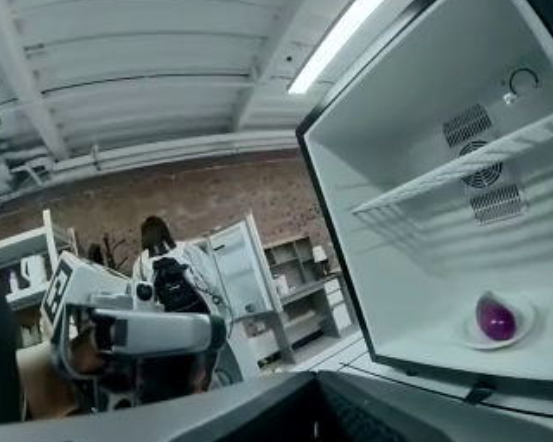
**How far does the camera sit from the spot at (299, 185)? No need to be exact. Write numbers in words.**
Three hundred sixty-four centimetres

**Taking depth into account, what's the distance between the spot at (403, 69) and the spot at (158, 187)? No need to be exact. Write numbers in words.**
Three hundred two centimetres

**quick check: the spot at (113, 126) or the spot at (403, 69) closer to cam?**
The spot at (403, 69)

